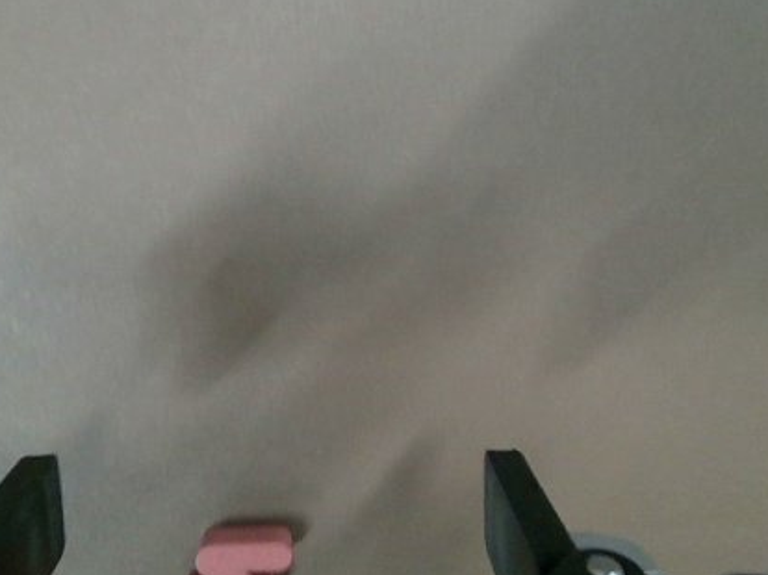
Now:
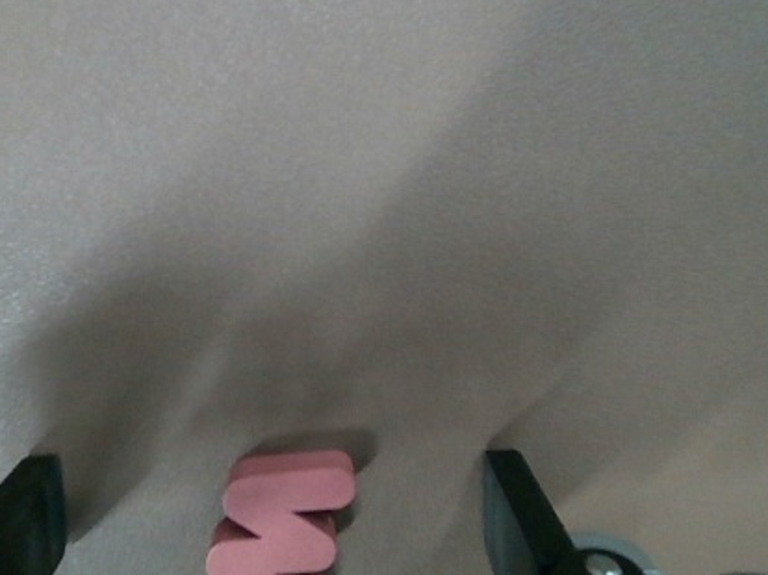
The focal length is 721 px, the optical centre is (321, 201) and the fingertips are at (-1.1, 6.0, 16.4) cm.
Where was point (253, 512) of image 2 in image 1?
[216, 569]
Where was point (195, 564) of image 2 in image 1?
out of view
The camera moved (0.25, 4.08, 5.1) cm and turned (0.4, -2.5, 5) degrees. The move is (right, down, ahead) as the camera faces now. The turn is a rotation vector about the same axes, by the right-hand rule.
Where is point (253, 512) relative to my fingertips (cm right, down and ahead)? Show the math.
In image 1: (216, 569)
Lens distortion: small
Corrected for the turn = (216, 569) rotated by (-0.4, 2.5, -5) degrees = (280, 580)
Parallax in y = 580 - 512 = 68 px
Pixels from centre = 580 - 201 = 379 px
Depth = (focal length * move down - pixels from centre * move ahead) / parallax = (721 * 4.08 - 379 * 5.1) / 68 = (2941.68 - 1932.9) / 68 = 1008.78 / 68 = 14.8 cm
Right of the camera = (x - centre x) * depth / focal length = (253 - 321) * 14.8 / 721 = -1.4 cm
Down from the camera = (y - centre y) * depth / focal length = (512 - 201) * 14.8 / 721 = 6.4 cm
Offset = (right, down, depth) - fingertips = (-1.4, 6.4, 14.8) - (-1.1, 6.0, 16.4) = (-0.3, 0.4, -1.6) cm
Between the fingers? yes
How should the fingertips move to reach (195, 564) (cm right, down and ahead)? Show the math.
In image 1: out of view, so can't triangulate
Depth: about 14.8 cm
Right of the camera = (x - centre x) * depth / focal length = (195 - 321) * 14.8 / 721 = -2.6 cm
Down from the camera = (y - centre y) * depth / focal length = (564 - 201) * 14.8 / 721 = 7.5 cm
Offset = (right, down, depth) - fingertips = (-2.6, 7.5, 14.8) - (-1.1, 6.0, 16.4) = (-1.5, 1.5, -1.6) cm
Between the fingers? maybe
